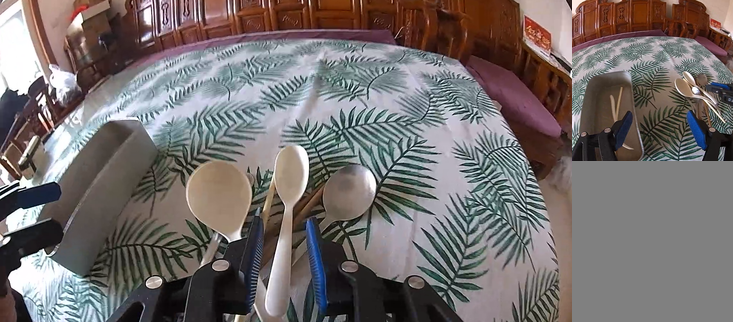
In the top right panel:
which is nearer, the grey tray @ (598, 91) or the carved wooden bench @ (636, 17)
The grey tray
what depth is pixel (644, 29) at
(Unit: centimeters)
106.9cm
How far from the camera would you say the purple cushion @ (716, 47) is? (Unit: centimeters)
91.2cm
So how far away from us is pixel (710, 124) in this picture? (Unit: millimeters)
175mm
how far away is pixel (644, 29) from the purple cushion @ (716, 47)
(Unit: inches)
38.3in
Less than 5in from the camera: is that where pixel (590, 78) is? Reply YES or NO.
NO
